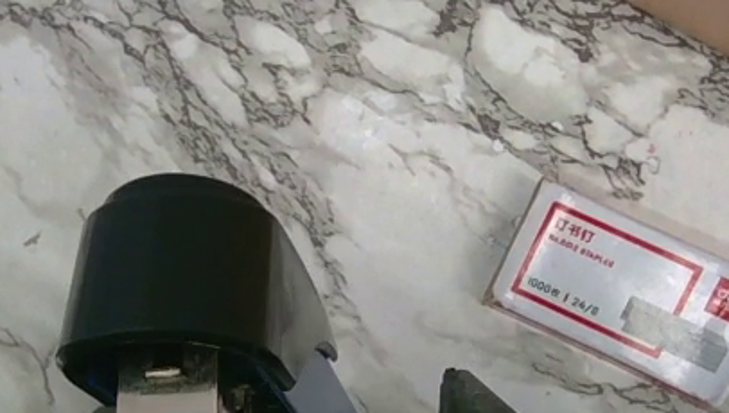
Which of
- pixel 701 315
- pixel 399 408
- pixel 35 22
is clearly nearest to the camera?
pixel 701 315

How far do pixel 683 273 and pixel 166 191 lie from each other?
0.155 meters

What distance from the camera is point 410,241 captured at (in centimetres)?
23.3

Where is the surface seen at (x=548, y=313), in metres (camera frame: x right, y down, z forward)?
(0.050, 0.029, 0.211)

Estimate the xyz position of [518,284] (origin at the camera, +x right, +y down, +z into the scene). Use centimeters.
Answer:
(4.1, 2.1, 21.2)

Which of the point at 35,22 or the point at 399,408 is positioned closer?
the point at 399,408

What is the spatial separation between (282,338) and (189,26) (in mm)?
171

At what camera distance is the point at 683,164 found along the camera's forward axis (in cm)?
22.4

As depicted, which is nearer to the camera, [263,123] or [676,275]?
[676,275]

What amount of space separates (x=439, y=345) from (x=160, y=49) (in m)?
0.126

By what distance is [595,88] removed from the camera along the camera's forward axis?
229mm

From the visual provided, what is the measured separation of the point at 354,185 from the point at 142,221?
5.66 inches

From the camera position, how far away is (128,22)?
0.249 m

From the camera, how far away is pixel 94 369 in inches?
3.63

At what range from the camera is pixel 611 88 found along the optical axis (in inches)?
8.99

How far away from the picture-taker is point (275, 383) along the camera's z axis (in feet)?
0.329

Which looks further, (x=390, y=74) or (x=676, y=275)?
(x=390, y=74)

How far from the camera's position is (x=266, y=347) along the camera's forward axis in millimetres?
93

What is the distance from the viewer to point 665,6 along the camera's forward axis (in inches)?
8.57

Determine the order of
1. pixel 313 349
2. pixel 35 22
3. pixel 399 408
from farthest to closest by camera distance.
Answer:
pixel 35 22, pixel 399 408, pixel 313 349

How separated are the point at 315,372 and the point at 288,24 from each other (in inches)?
5.80

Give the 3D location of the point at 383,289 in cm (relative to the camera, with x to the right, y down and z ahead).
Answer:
(0.5, 2.5, 23.3)

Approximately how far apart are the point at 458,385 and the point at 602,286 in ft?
0.305
